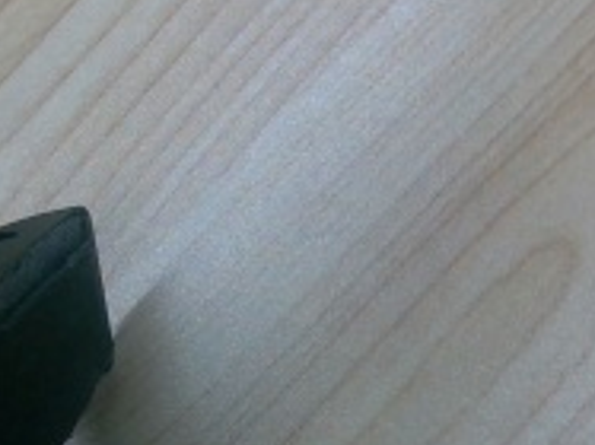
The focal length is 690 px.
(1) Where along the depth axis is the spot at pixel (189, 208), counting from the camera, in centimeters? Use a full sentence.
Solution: Looking through the camera, the spot at pixel (189, 208) is about 10.8cm away.
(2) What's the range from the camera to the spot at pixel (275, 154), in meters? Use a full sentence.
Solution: Seen from the camera, the spot at pixel (275, 154) lies at a depth of 0.110m.
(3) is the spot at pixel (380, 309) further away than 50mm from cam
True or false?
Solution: true
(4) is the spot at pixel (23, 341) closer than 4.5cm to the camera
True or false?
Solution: false
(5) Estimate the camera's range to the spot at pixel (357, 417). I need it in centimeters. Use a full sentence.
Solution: The camera is separated from the spot at pixel (357, 417) by 9.1cm.
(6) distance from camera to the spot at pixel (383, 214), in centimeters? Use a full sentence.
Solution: In camera coordinates, the spot at pixel (383, 214) has a depth of 10.3cm.
